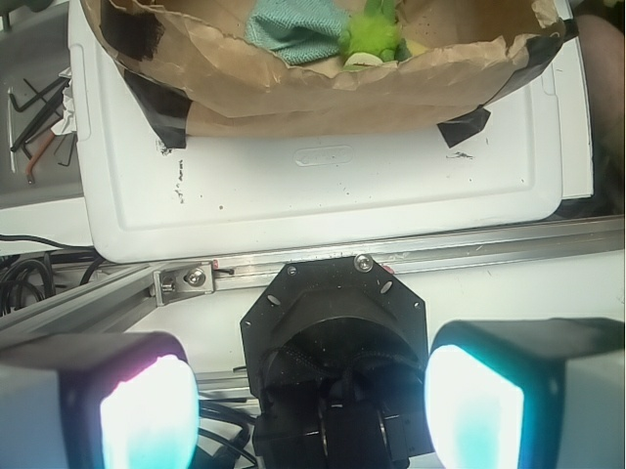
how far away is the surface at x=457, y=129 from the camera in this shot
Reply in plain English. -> Somewhere near 0.225 metres.
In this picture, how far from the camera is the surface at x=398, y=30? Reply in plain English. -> 0.214 metres, roughly.
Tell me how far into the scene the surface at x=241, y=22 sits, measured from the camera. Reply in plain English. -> Maybe 0.239 metres.
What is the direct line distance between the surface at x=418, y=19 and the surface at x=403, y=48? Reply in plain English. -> Roughly 0.031 metres in a straight line.
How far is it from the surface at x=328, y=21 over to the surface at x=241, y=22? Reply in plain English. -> Approximately 0.071 metres.
